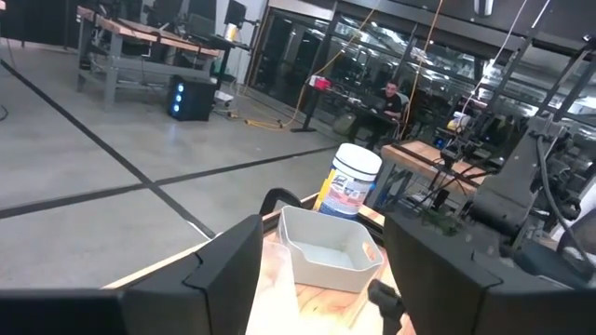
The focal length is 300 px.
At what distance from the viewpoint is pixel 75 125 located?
8.782 ft

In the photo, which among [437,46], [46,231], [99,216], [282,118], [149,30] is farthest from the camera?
[282,118]

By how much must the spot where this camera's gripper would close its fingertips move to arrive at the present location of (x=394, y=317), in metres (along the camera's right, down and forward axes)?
(0.117, 0.178, 0.292)

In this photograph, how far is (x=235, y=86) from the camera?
568.0 centimetres

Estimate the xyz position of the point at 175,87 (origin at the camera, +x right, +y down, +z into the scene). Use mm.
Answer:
(-1493, -1007, 3602)

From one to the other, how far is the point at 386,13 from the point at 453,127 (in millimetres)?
2259

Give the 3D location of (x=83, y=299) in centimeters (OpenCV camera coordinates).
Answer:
(-2.5, 1.5, 3.4)

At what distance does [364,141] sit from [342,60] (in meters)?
1.40

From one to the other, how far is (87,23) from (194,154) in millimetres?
1871

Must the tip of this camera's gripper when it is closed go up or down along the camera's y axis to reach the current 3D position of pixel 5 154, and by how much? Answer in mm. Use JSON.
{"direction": "up", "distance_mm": 123}

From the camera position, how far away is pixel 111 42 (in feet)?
9.83

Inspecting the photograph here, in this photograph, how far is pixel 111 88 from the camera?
3109 mm

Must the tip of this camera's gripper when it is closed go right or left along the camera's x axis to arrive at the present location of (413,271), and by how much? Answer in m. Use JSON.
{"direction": "right", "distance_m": 0.022}

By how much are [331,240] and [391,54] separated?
177.00 inches

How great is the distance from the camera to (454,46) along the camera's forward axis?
4117 millimetres

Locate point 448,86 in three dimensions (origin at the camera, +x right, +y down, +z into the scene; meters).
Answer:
(2.112, -1.207, 4.262)

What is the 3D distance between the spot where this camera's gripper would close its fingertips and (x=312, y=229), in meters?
0.56

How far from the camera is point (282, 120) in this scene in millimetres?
5450

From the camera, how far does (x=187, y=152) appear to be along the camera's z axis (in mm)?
3016

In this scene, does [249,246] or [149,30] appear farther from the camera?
[149,30]

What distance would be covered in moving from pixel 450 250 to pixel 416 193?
3473mm

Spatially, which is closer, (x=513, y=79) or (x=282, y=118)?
(x=513, y=79)

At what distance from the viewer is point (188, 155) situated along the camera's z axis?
9.603 ft

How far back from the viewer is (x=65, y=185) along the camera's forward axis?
1888mm

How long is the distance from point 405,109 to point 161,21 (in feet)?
10.78

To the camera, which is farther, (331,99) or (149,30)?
(331,99)

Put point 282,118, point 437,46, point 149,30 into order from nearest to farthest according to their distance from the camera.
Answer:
point 149,30, point 437,46, point 282,118
